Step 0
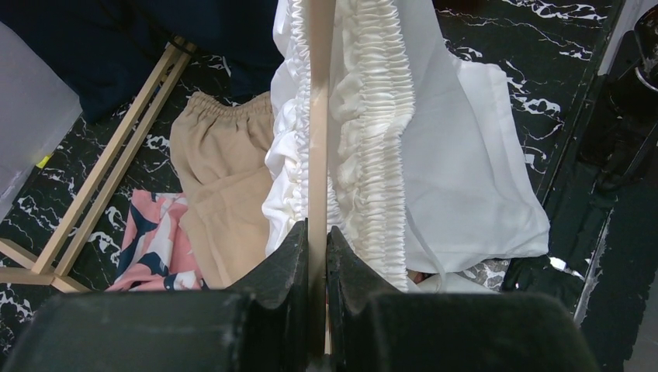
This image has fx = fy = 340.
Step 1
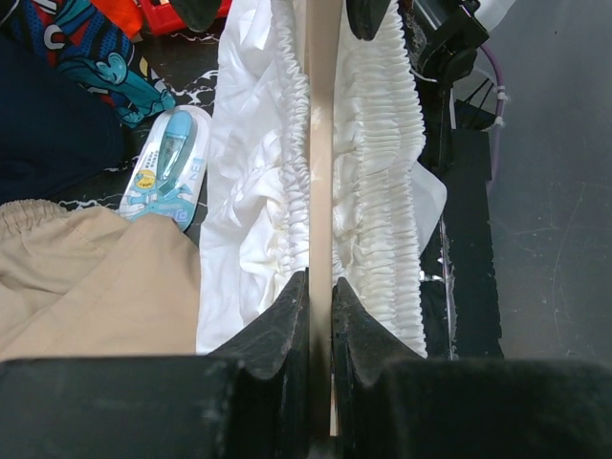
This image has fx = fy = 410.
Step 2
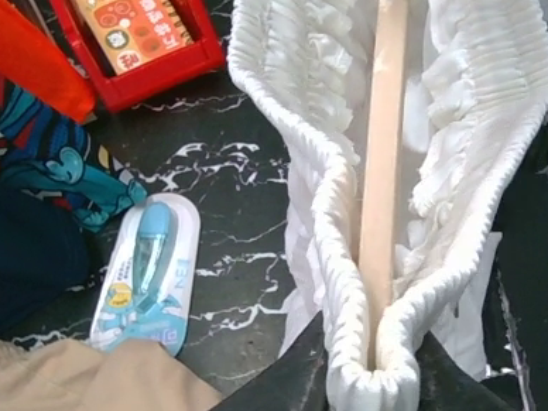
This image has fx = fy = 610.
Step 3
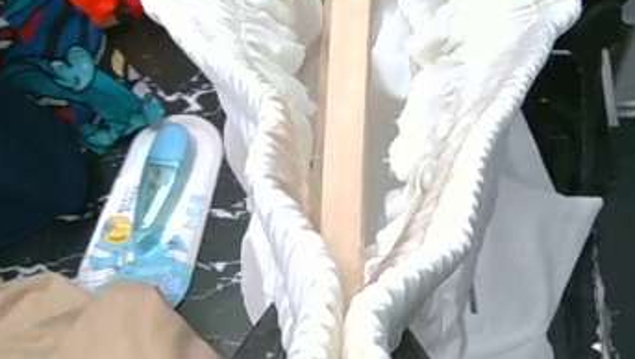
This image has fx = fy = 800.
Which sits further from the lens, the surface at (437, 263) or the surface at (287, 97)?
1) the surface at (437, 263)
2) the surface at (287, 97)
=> 2
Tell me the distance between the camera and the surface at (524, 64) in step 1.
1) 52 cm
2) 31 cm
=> 1
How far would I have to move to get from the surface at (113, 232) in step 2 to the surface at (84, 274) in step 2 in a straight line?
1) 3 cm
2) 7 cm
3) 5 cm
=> 3
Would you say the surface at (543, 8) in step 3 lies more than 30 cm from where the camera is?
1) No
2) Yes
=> 1
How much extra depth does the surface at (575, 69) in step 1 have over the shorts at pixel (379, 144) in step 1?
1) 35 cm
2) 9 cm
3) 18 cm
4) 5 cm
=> 1
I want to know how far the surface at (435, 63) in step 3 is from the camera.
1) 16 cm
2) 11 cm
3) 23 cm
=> 1
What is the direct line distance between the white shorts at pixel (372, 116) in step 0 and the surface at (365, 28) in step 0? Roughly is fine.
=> 4 cm
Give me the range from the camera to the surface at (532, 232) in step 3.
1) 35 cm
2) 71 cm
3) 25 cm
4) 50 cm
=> 4
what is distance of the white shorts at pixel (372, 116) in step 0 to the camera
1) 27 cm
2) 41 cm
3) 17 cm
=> 3
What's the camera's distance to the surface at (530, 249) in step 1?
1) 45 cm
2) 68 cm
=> 1
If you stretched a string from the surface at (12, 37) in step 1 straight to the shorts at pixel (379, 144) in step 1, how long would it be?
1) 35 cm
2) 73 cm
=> 1
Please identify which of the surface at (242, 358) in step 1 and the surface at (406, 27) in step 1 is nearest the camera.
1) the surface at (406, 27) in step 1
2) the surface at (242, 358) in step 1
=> 2
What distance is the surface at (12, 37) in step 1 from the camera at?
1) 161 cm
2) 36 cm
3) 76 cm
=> 2
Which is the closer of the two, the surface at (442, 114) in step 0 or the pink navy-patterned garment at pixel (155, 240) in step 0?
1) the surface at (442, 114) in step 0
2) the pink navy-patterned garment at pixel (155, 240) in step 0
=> 1
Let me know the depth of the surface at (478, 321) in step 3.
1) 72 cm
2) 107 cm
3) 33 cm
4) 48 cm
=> 4
